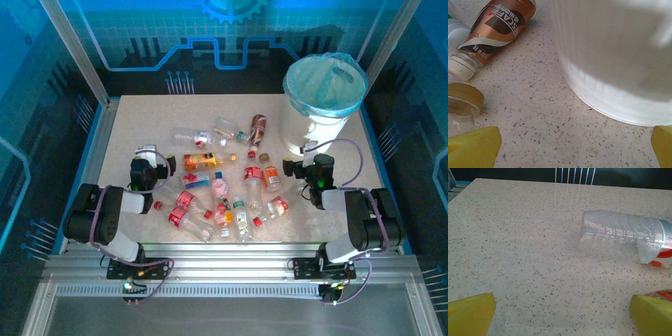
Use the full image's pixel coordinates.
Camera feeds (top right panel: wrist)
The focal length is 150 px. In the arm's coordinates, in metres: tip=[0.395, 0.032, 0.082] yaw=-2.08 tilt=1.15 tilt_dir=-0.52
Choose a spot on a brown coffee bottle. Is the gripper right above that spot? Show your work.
Brown coffee bottle: pixel (498, 22)
Going straight down, the gripper lands at: (573, 159)
Offset right in the image ≈ -0.104 m
Offset up in the image ≈ 0.160 m
Image right, in the arm's axes = (cos(yaw), sin(yaw)) = (cos(-2.08), sin(-2.08)) = (-0.487, -0.873)
Image up, in the arm's axes = (-sin(yaw), cos(yaw)) = (0.873, -0.487)
Move = offset right · image right + offset up · image up = -0.104 · (-0.487, -0.873) + 0.160 · (0.873, -0.487) = (0.190, 0.013) m
Goal = tip + move = (0.395, 0.032) + (0.190, 0.013) = (0.585, 0.045) m
Distance to move = √(0.190² + 0.013²) = 0.190 m
Lined up (within 0.02 m)? 0.190 ≥ 0.02, so no
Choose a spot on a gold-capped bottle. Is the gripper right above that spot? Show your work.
Gold-capped bottle: pixel (461, 99)
Going straight down, the gripper lands at: (573, 159)
Offset right in the image ≈ -0.106 m
Offset up in the image ≈ 0.043 m
Image right, in the arm's axes = (cos(yaw), sin(yaw)) = (cos(-2.08), sin(-2.08)) = (-0.487, -0.873)
Image up, in the arm's axes = (-sin(yaw), cos(yaw)) = (0.873, -0.487)
Move = offset right · image right + offset up · image up = -0.106 · (-0.487, -0.873) + 0.043 · (0.873, -0.487) = (0.089, 0.072) m
Goal = tip + move = (0.395, 0.032) + (0.089, 0.072) = (0.484, 0.104) m
Distance to move = √(0.089² + 0.072²) = 0.114 m
Lined up (within 0.02 m)? 0.114 ≥ 0.02, so no
